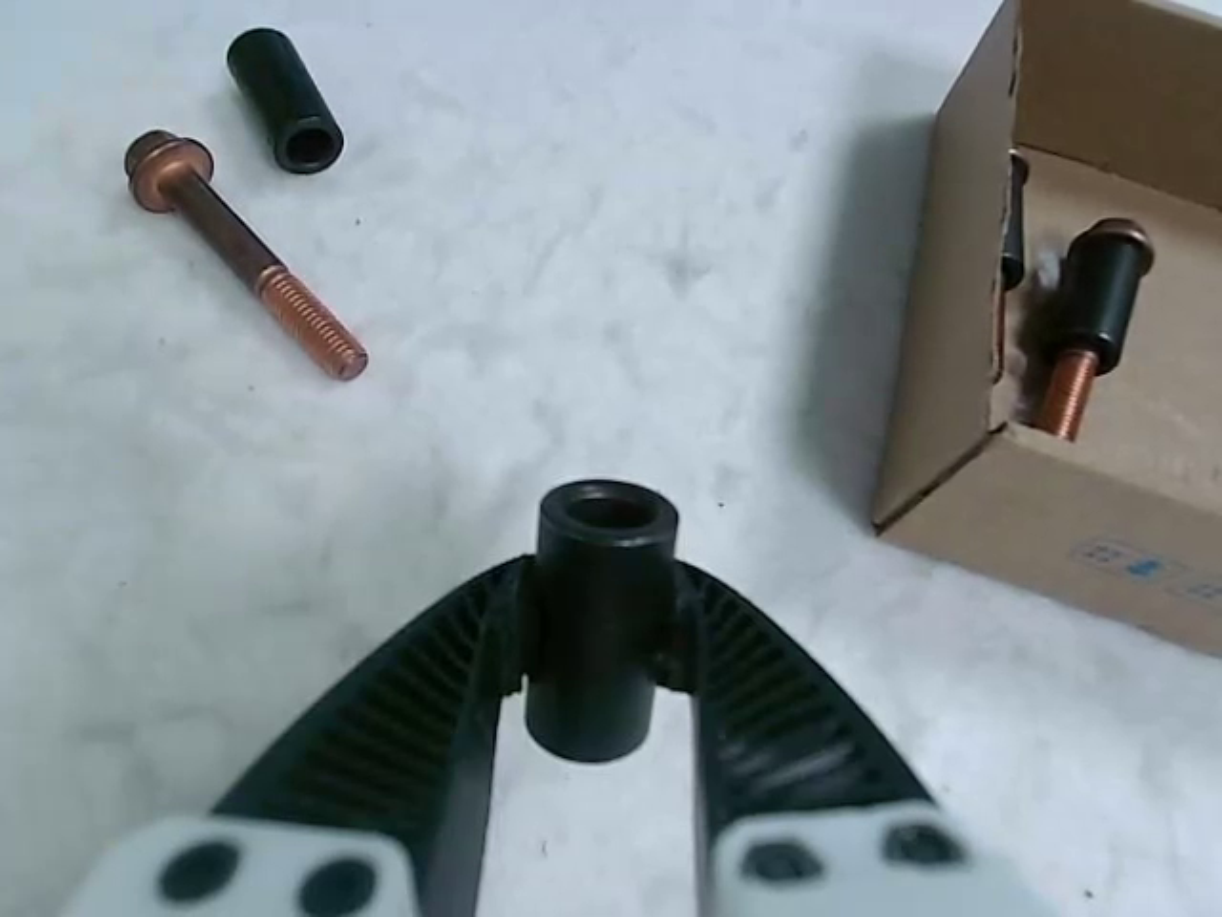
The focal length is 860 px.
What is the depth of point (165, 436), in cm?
18.8
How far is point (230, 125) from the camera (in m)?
0.231
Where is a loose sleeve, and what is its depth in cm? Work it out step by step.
Location: (283, 98)
Opposite edges: (257, 115), (315, 85)
Size in the image = sqrt((315 - 257)^2 + (115 - 85)^2) = 65 px
True size ≈ 1.6 cm
Distance = focal length * true size / size in the image = 860 * 1.6 / 65 = 21.2 cm
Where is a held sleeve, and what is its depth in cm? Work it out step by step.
Location: (600, 619)
Opposite edges: (610, 480), (610, 761)
Size in the image = 761 - 480 = 281 px
True size ≈ 4.2 cm
Distance = focal length * true size / size in the image = 860 * 4.2 / 281 = 12.9 cm
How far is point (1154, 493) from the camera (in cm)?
15.2
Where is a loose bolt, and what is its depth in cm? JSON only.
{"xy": [245, 253], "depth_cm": 19.7}
